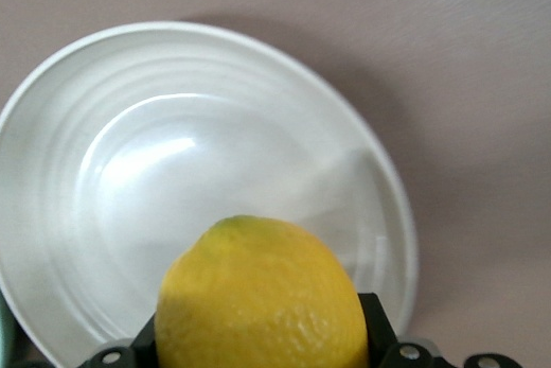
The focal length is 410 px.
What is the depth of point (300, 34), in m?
0.18
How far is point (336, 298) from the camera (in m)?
0.12
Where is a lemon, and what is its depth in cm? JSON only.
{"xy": [261, 326], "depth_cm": 10.6}
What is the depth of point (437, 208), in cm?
19.0
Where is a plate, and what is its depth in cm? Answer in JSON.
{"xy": [155, 129], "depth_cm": 19.8}
